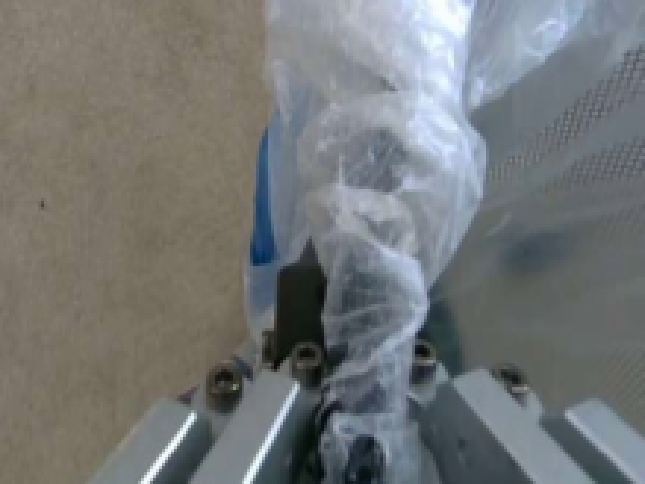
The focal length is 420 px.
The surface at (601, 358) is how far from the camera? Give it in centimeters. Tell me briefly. Estimated at 23.4 centimetres.
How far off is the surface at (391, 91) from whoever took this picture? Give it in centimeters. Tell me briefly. About 11.3 centimetres.
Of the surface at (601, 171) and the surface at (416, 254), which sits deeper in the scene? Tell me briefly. My answer is the surface at (601, 171).
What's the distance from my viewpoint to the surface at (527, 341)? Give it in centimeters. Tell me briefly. 25.9 centimetres, roughly.
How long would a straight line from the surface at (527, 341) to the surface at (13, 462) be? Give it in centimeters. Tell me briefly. Estimated: 39.3 centimetres.
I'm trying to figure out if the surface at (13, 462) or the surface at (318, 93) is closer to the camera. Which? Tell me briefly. The nearer one is the surface at (318, 93).
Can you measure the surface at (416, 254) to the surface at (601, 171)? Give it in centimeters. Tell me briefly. Somewhere around 16.6 centimetres.
